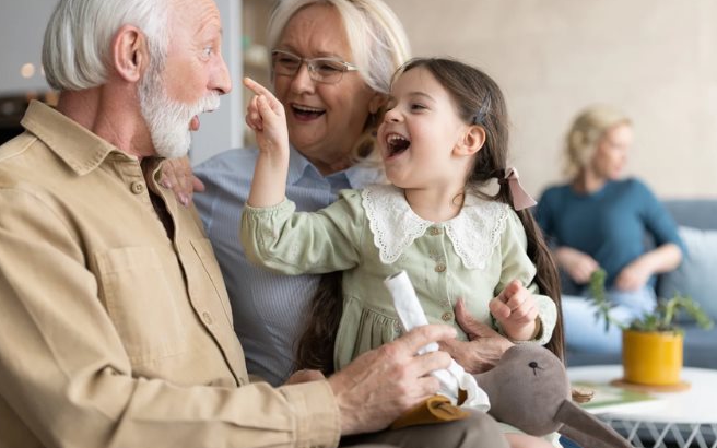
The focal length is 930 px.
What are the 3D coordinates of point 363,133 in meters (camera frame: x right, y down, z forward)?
(0.01, -0.21, 2.18)

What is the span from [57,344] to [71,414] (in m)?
0.09

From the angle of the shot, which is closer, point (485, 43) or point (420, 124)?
point (420, 124)

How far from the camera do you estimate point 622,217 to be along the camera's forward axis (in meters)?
4.21

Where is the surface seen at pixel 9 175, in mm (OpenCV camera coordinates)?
(-500, -70, 1330)

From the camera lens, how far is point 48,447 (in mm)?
1242

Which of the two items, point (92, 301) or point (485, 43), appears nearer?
point (92, 301)

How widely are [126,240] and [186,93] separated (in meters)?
0.28

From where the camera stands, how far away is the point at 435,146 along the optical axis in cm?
178

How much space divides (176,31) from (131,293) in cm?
45

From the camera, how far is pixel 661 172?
512cm

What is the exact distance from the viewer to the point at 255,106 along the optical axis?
1651 millimetres

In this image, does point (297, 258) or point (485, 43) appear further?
point (485, 43)

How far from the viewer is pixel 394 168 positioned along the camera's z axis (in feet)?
5.92

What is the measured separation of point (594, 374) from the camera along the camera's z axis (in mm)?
3118

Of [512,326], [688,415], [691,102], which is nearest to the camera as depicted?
[512,326]

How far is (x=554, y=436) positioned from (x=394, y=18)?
1.04 metres

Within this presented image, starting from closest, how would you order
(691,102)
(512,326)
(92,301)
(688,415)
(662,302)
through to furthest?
(92,301) → (512,326) → (688,415) → (662,302) → (691,102)

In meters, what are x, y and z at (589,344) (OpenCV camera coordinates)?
(0.93, 0.48, 3.73)

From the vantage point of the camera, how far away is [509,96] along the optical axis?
5416mm

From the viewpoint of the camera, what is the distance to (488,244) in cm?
179

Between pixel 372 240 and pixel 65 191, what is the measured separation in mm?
619

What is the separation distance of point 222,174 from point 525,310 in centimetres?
75
